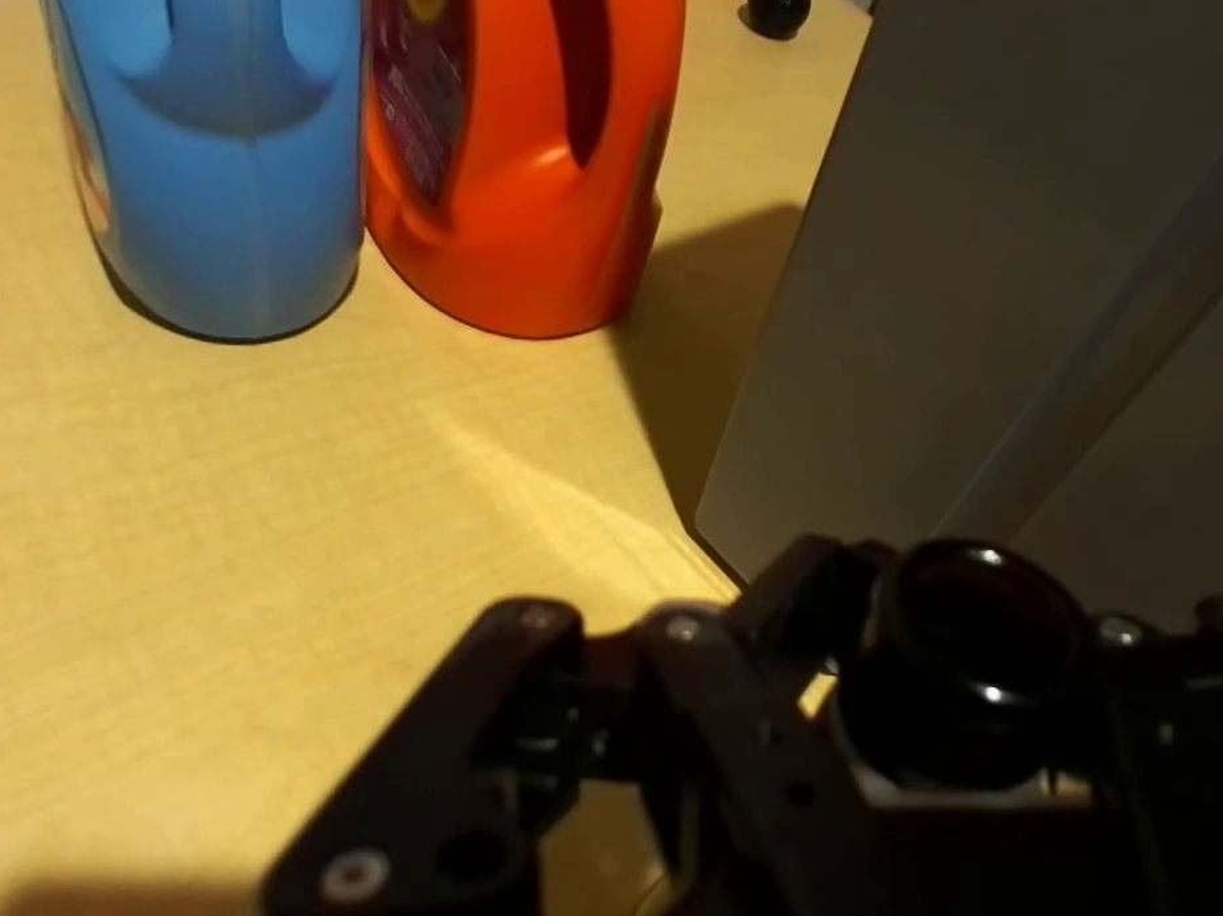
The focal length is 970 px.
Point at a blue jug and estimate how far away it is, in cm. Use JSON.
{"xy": [210, 78], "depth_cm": 31.9}
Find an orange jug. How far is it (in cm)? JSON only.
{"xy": [521, 85], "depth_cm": 39.7}
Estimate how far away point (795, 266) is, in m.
0.304
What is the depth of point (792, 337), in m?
0.318
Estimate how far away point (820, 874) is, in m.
0.078
